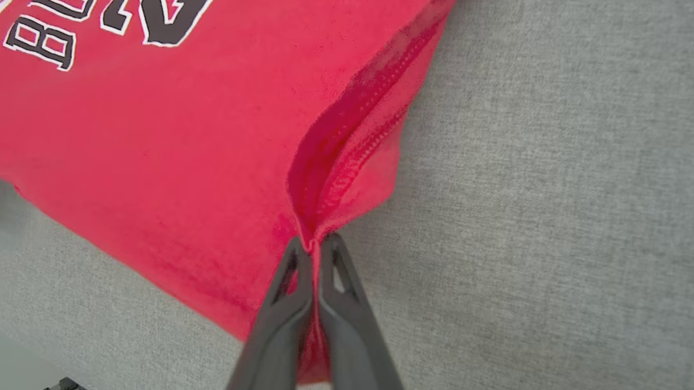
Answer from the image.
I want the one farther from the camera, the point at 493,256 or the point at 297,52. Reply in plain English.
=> The point at 297,52 lies farther out.
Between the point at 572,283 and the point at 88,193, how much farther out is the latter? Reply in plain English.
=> 51mm.
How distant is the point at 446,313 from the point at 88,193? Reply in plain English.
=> Approximately 194mm.
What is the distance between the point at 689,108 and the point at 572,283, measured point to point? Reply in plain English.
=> Best guess: 76mm.
